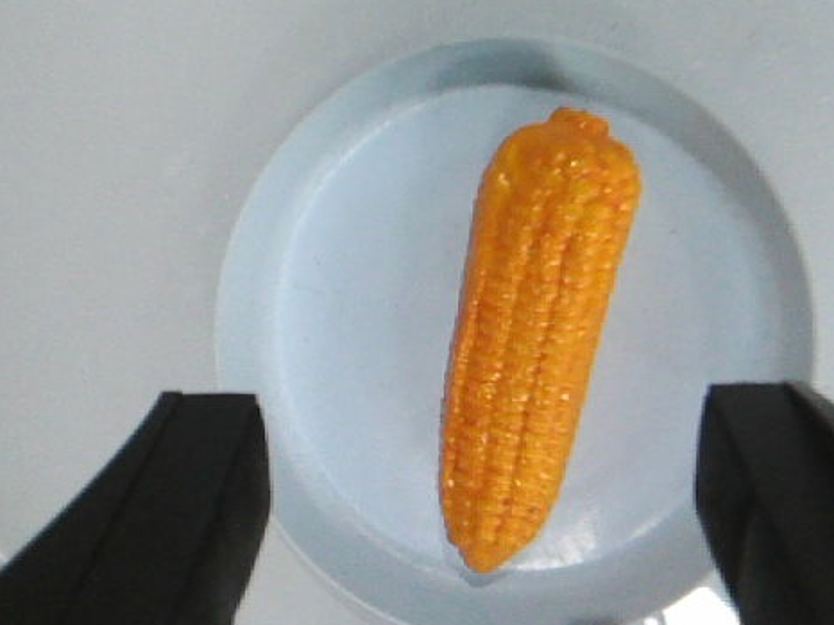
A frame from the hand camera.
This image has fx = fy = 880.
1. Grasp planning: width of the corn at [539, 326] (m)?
0.041 m
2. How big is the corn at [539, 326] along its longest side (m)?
0.134 m
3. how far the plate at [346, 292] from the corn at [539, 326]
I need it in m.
0.082 m
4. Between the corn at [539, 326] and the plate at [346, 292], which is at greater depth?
the plate
